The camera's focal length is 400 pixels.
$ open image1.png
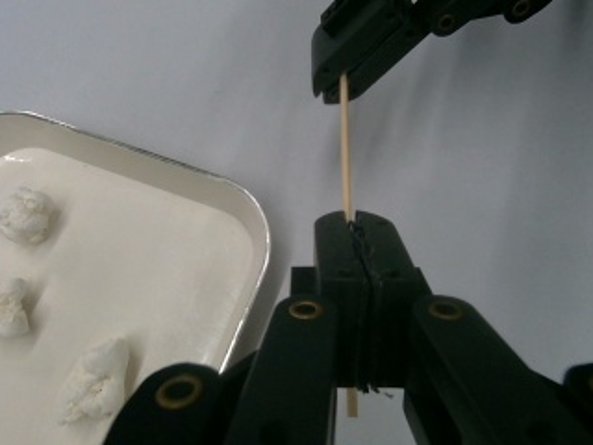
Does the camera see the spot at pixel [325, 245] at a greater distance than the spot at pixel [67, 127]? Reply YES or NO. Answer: NO
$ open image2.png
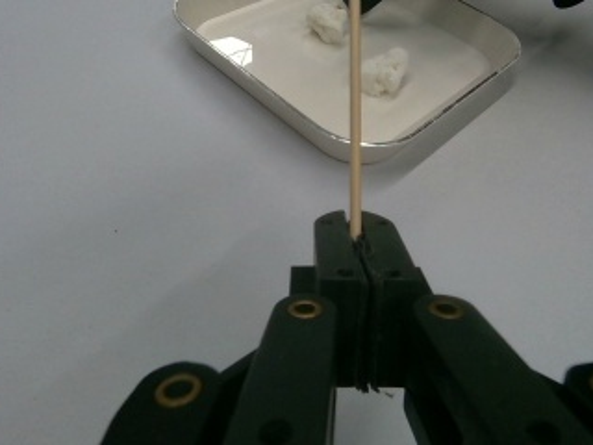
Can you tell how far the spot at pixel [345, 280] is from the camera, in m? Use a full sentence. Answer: From where the picture was taken, the spot at pixel [345, 280] is about 0.077 m away.
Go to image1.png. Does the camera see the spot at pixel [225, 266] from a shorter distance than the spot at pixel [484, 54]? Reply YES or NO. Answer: YES
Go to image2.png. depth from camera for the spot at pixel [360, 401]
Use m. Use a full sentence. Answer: The z-distance from the camera to the spot at pixel [360, 401] is 0.124 m.
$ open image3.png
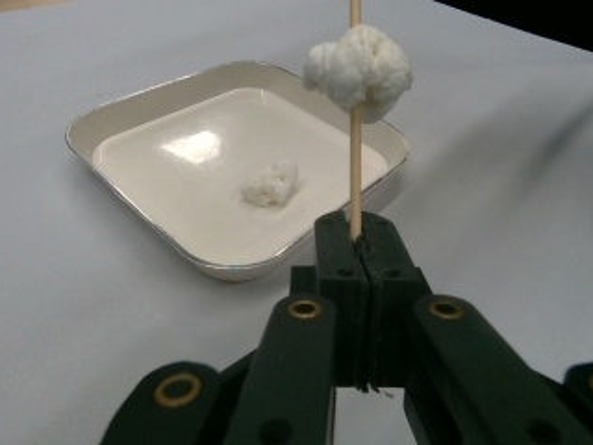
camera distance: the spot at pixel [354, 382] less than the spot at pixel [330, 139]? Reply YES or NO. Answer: YES
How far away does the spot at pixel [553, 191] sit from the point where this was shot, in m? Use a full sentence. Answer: The picture puts the spot at pixel [553, 191] at a depth of 0.242 m.
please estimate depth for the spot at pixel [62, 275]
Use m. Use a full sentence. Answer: Measured from the camera, the spot at pixel [62, 275] is 0.175 m away.
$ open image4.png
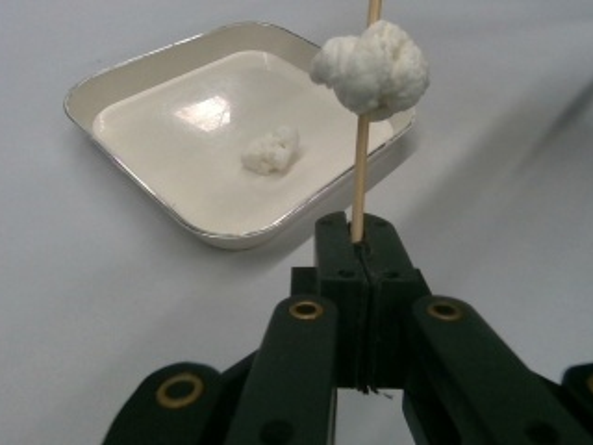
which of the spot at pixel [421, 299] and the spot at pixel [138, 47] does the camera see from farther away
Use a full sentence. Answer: Of the spot at pixel [421, 299] and the spot at pixel [138, 47], the one sitting further away is the spot at pixel [138, 47].
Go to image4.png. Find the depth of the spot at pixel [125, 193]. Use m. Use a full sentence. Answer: The z-distance from the camera to the spot at pixel [125, 193] is 0.199 m.
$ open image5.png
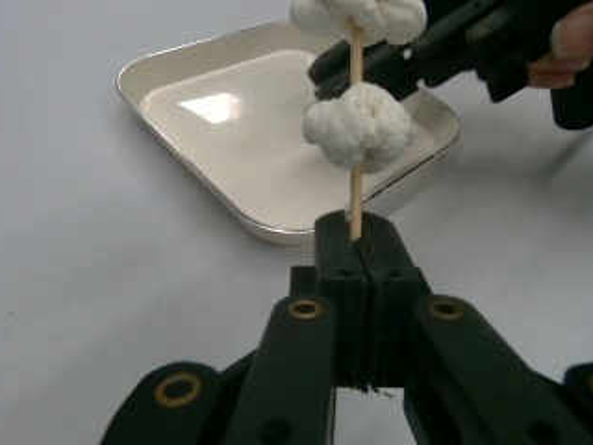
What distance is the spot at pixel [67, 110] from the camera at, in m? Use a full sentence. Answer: The spot at pixel [67, 110] is at a depth of 0.218 m.
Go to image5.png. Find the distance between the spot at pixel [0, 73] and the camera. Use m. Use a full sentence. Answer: The spot at pixel [0, 73] appears at a camera distance of 0.231 m.
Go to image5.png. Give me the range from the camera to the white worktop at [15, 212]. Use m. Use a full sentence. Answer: The estimated depth of the white worktop at [15, 212] from the camera is 0.172 m.
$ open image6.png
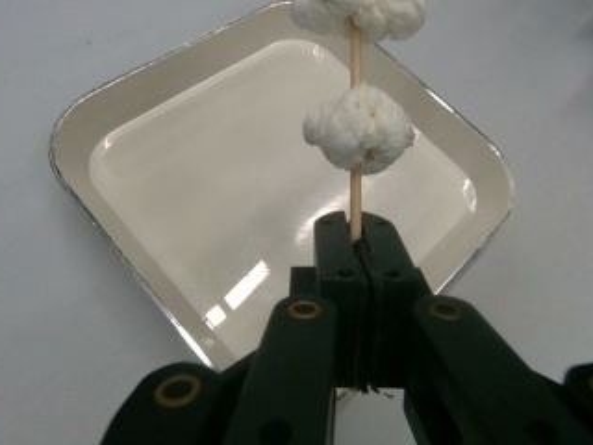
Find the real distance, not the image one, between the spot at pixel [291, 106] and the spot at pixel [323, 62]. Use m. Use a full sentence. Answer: The Euclidean distance from the spot at pixel [291, 106] to the spot at pixel [323, 62] measures 0.035 m.
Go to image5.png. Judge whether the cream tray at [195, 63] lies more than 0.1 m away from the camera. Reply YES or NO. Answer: YES
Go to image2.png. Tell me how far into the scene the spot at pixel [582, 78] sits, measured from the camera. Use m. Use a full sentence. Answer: The distance between the lens and the spot at pixel [582, 78] is 0.237 m.
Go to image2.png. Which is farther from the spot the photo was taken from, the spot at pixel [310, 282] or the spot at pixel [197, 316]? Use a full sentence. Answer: Comparing the spot at pixel [310, 282] with the spot at pixel [197, 316], the object at greater depth is the spot at pixel [197, 316].
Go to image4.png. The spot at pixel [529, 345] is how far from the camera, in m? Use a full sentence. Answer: The picture puts the spot at pixel [529, 345] at a depth of 0.156 m.
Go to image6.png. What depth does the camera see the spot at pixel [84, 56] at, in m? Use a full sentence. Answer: Along the camera's viewing axis, the spot at pixel [84, 56] is 0.193 m out.
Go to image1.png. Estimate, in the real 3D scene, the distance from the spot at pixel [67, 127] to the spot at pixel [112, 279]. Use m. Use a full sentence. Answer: The spot at pixel [67, 127] and the spot at pixel [112, 279] are 0.067 m apart.
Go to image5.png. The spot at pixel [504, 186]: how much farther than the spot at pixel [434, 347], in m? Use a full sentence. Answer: Measured from the camera, the spot at pixel [504, 186] sits behind the spot at pixel [434, 347] by 0.163 m.
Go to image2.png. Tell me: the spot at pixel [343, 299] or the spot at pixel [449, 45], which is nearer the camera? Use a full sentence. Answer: Between the spot at pixel [343, 299] and the spot at pixel [449, 45], the lens is nearest to the spot at pixel [343, 299].
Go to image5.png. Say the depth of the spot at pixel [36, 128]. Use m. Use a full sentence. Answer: The depth of the spot at pixel [36, 128] is 0.206 m.
